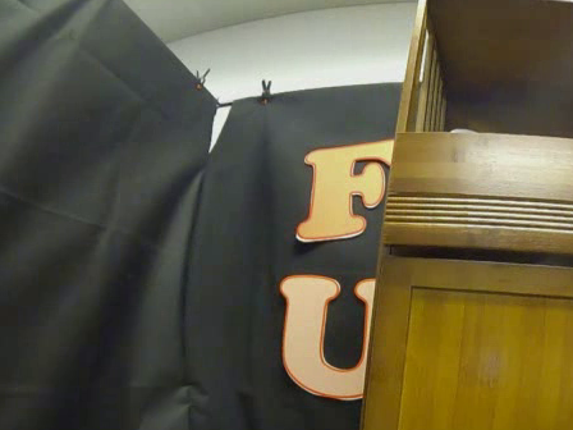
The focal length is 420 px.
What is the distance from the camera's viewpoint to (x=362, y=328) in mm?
846

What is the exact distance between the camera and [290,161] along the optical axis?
117.6 cm

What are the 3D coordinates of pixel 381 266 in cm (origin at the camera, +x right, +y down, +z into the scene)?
(9.8, 6.0, 40.9)

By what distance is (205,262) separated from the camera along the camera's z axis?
109.6cm

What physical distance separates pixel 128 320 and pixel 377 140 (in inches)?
31.45

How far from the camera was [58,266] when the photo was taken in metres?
0.72

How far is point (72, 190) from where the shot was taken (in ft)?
2.56

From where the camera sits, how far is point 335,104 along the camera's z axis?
4.026 ft

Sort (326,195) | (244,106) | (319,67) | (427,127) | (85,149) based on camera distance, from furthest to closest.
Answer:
1. (319,67)
2. (244,106)
3. (326,195)
4. (85,149)
5. (427,127)

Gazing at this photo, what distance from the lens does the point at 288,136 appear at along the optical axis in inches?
48.75

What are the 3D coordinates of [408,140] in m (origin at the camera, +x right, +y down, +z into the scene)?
(0.137, -0.104, 0.461)

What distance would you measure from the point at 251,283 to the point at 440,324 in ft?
2.54

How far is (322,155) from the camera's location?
112.1cm

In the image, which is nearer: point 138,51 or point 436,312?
point 436,312

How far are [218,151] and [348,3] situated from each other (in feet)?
5.59

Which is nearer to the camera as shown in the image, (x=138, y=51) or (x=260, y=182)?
(x=138, y=51)

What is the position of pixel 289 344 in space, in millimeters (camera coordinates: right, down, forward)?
(-1, 346, 931)

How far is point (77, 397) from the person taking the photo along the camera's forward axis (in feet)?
2.25

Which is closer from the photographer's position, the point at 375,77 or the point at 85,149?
the point at 85,149

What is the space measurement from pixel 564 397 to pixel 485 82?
78.9 centimetres

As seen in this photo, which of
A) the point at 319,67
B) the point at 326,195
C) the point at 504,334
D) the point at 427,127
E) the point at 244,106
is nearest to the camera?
the point at 504,334

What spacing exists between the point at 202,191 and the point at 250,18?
1.95m

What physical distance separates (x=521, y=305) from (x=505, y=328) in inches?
1.18
